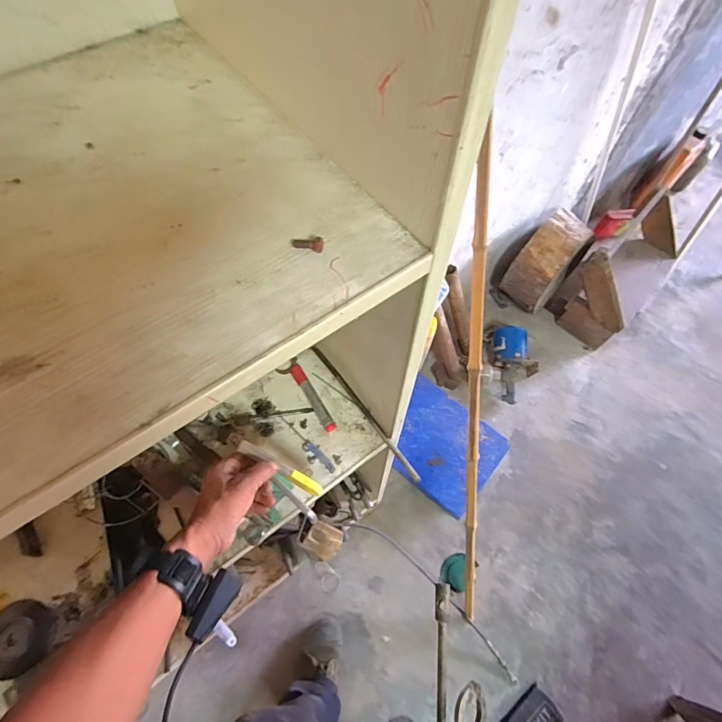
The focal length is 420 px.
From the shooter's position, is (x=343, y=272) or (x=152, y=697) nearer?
(x=343, y=272)

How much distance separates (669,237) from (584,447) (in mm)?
974

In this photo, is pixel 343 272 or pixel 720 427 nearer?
pixel 343 272

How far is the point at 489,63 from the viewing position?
7.43 inches

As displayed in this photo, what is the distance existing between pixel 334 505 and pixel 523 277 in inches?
42.03

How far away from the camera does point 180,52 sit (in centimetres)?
41.7

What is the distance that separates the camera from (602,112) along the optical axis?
1.341 meters

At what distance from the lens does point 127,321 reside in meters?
0.268

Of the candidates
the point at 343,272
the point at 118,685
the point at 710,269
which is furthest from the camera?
the point at 710,269

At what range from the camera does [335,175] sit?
33.1 centimetres

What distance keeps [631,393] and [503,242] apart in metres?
0.837

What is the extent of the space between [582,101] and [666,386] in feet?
3.990

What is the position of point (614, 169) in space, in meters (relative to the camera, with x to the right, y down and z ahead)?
(1.132, -0.853, 1.873)

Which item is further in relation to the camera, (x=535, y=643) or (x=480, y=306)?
(x=535, y=643)

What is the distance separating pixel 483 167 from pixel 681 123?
7.193ft

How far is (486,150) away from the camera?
1.604 ft

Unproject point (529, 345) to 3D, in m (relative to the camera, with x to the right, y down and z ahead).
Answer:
(0.682, -0.060, 1.682)

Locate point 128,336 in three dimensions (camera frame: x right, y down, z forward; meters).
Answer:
(-0.144, -0.015, 0.260)

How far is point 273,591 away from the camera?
130.6cm

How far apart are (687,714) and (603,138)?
183.7 cm

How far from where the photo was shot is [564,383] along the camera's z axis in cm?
168.5

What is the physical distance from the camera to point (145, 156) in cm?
34.3

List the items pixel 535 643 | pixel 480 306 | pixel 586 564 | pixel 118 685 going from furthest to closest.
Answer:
pixel 586 564 > pixel 535 643 > pixel 480 306 > pixel 118 685
